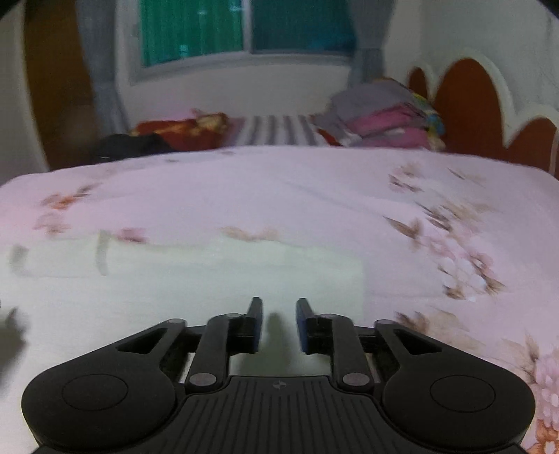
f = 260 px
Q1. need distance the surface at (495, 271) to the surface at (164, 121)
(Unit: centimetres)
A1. Around 162.6 centimetres.

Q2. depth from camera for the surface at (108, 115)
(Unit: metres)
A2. Around 1.433 metres.

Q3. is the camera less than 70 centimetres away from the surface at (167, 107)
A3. Nope.

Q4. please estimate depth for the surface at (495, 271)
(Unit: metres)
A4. Around 0.219 metres.

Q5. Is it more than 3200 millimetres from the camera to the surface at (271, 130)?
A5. Nope.

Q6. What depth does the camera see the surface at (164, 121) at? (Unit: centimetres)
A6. Around 132.9 centimetres.

